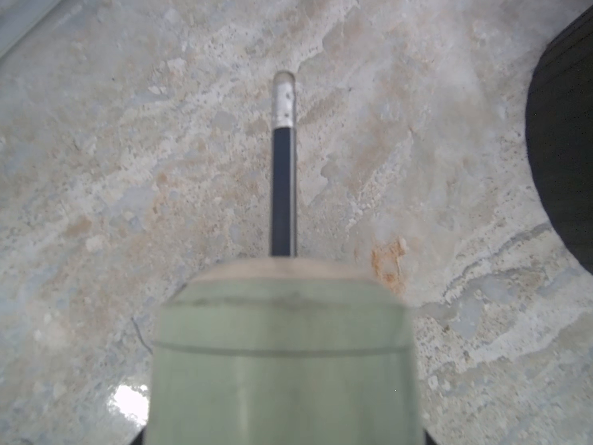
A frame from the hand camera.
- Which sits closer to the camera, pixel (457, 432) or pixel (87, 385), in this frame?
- Pixel (87, 385)
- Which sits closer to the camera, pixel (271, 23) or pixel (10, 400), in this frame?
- Pixel (10, 400)
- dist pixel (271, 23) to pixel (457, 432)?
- 221 mm
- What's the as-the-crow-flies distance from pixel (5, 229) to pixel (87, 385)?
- 71 mm
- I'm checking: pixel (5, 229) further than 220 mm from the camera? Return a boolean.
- False
